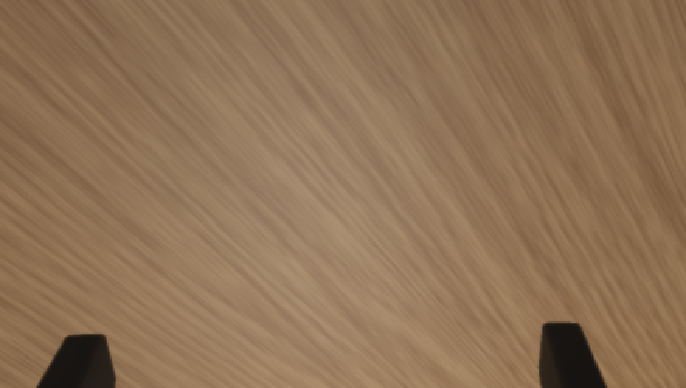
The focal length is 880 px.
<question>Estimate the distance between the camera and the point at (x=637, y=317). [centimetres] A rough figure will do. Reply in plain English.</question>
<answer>The point at (x=637, y=317) is at a depth of 38 cm.</answer>
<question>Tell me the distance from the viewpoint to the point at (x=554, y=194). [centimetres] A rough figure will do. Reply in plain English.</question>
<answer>The camera is separated from the point at (x=554, y=194) by 32 cm.</answer>
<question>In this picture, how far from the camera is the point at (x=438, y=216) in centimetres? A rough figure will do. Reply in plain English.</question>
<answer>As far as I can tell, the point at (x=438, y=216) is 32 cm from the camera.</answer>
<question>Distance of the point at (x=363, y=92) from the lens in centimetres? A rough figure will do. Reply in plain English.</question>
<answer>The camera is separated from the point at (x=363, y=92) by 28 cm.</answer>
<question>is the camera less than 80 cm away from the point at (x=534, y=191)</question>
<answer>Yep.</answer>
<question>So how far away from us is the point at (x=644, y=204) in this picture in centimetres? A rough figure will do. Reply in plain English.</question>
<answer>The picture puts the point at (x=644, y=204) at a depth of 33 cm.</answer>
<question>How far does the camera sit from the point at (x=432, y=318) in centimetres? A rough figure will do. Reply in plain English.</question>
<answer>The distance between the lens and the point at (x=432, y=318) is 36 cm.</answer>
